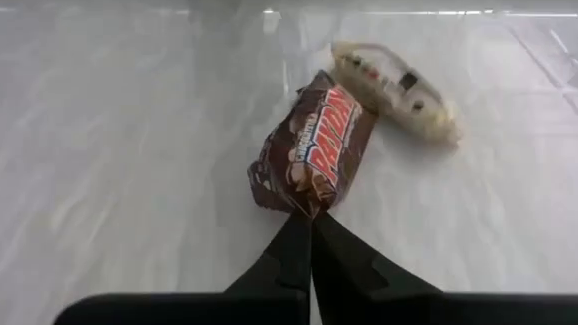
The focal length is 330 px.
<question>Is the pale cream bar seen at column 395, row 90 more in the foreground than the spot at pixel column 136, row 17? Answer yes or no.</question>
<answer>Yes</answer>
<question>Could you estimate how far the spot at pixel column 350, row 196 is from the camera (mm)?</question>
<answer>Approximately 130 mm</answer>
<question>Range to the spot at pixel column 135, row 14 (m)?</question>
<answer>Approximately 0.190 m</answer>
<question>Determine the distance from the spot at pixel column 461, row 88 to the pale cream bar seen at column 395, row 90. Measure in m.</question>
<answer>Approximately 0.051 m</answer>
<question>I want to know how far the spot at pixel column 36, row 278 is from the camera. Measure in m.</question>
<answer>Approximately 0.101 m</answer>
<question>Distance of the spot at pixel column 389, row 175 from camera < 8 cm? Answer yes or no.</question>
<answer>No</answer>
